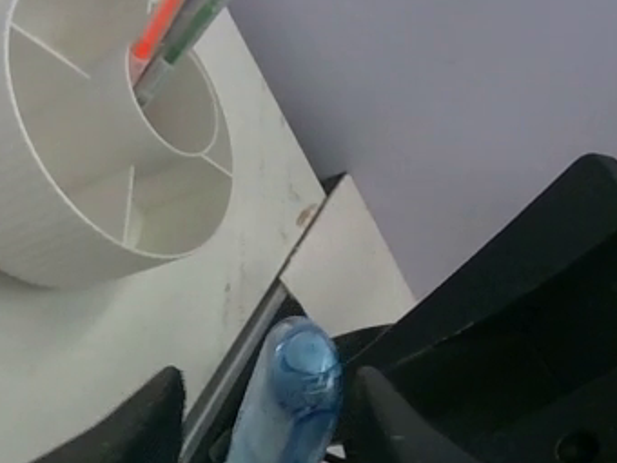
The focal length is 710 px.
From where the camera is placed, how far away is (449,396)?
202mm

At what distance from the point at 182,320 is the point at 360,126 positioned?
0.311 m

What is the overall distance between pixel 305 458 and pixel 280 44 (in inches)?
22.56

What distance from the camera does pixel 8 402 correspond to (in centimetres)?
34.8

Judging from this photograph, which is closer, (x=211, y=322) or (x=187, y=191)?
(x=187, y=191)

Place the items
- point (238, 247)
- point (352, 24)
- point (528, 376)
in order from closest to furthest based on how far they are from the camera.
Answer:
point (528, 376), point (238, 247), point (352, 24)

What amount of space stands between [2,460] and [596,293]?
28.9cm

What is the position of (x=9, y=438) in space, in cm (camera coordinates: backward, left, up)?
(-34.2, 14.9, -10.3)

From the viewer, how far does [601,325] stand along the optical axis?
0.179 meters

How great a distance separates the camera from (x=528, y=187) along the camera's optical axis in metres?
0.686

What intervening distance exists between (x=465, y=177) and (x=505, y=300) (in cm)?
53.7

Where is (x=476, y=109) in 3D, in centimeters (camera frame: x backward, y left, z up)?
(-66.2, -15.4, 11.0)

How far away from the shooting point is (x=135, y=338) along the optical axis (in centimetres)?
43.5

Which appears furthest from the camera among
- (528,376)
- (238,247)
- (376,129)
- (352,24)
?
(376,129)

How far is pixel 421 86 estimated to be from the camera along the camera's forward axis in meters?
0.666

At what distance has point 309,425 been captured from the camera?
0.531ft

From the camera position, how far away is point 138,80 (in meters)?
0.337

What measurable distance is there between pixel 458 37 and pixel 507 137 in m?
0.102

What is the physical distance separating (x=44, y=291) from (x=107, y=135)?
0.113 metres

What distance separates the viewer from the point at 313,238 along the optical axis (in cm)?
64.6

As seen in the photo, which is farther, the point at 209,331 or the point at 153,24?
the point at 209,331

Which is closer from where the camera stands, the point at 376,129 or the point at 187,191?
the point at 187,191

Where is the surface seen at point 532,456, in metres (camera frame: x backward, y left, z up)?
(-0.159, -0.052, -0.052)
